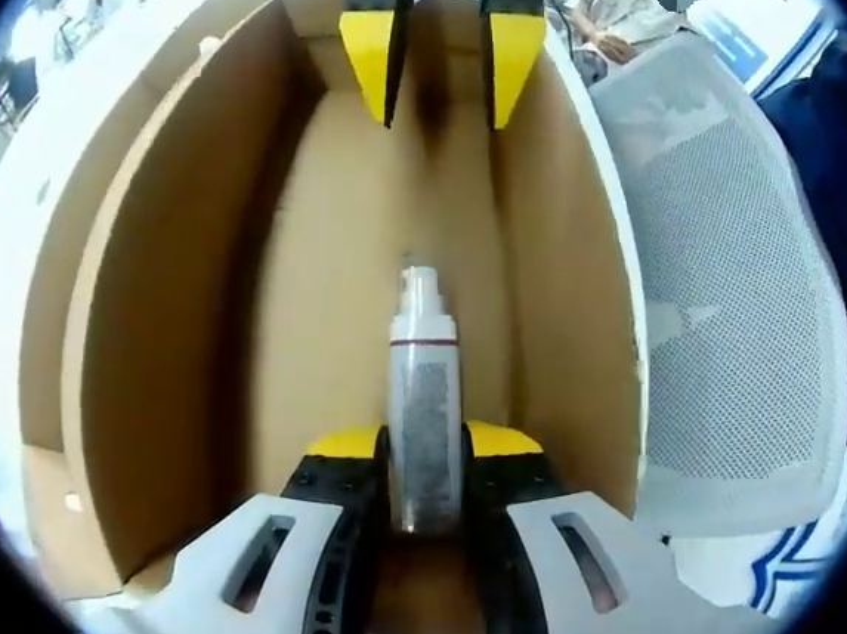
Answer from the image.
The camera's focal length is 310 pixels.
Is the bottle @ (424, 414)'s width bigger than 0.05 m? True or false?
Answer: false
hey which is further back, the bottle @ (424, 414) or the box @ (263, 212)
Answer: the box
